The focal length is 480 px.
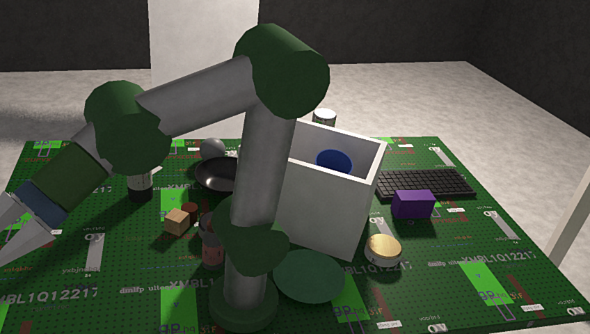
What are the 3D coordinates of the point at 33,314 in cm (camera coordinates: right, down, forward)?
(-48.7, 27.4, 89.5)

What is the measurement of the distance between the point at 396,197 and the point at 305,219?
11.87 inches

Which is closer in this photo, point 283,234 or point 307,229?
point 283,234

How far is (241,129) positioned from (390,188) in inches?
67.47

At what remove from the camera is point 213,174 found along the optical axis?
4.345 ft

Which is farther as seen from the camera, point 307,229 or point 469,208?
point 469,208

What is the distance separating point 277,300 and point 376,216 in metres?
0.422

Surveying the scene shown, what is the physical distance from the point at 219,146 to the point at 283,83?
722mm

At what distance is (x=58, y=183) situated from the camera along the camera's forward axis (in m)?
0.653

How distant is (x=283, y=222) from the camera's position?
1121 millimetres

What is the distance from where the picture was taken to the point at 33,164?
4.195 feet

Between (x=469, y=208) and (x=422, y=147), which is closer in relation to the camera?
(x=469, y=208)

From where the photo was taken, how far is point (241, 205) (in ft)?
2.603

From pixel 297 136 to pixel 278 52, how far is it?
0.576 metres

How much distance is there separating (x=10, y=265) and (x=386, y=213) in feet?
2.893

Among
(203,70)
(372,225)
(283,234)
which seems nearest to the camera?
(203,70)

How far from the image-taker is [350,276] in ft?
3.521

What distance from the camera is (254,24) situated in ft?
8.504

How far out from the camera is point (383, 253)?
1098mm

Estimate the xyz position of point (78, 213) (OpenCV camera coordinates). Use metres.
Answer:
(-0.511, 0.111, 1.139)

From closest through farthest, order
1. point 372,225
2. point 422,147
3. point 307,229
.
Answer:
point 307,229, point 372,225, point 422,147

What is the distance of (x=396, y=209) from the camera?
1264mm

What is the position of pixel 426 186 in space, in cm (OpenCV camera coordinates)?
(38.0, 5.5, 138.8)
